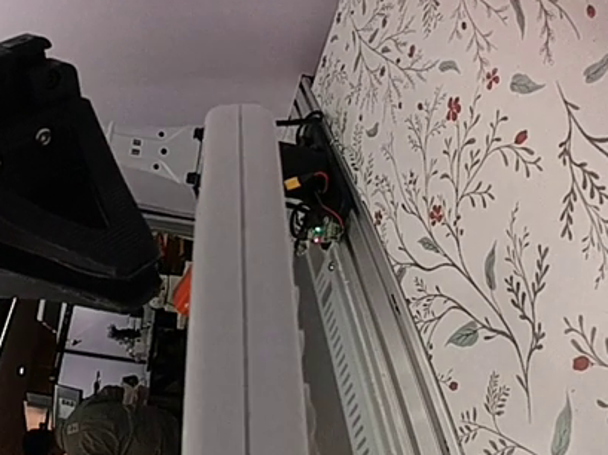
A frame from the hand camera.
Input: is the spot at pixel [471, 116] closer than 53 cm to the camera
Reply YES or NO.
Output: YES
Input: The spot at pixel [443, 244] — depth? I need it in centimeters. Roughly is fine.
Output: I'd estimate 34 cm.
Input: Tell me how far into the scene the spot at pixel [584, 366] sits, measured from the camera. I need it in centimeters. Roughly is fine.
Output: Roughly 21 cm from the viewpoint.
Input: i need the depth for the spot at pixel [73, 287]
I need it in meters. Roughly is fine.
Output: Somewhere near 0.14 m.
